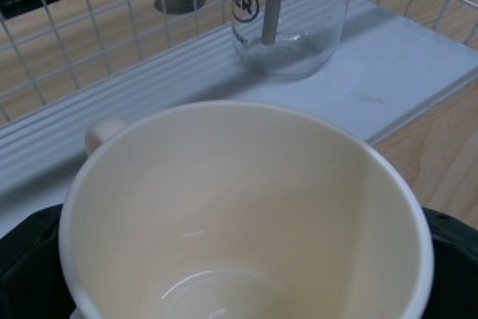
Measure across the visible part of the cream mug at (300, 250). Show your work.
Physical span ~ 7.5 cm
Endpoints: (60, 250), (432, 250)
Span in the image = 432 - 60 = 372 px
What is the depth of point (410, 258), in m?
0.07
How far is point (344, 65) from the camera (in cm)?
24.6
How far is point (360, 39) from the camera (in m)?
0.26
